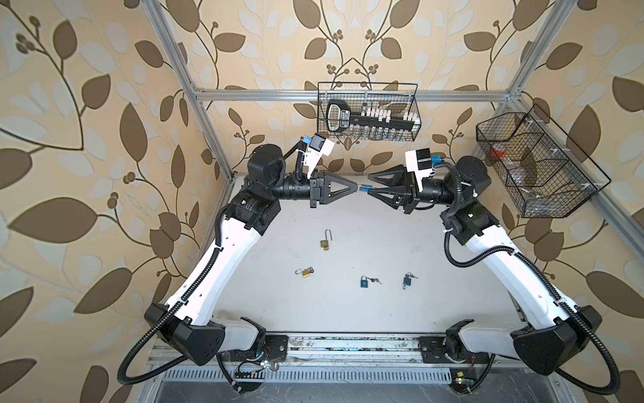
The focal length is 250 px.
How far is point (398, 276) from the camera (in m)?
0.893
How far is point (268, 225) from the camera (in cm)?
50.9
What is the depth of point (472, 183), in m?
0.459
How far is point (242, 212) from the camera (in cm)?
47.2
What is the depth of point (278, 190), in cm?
51.6
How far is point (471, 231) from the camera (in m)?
0.484
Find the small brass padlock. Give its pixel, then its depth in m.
(306, 272), 0.904 m
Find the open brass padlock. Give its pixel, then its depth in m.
(324, 244), 0.984 m
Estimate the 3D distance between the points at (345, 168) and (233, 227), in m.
0.857
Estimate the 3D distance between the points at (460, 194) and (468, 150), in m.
0.906
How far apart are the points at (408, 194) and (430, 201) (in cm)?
7.2
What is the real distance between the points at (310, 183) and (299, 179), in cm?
2.9
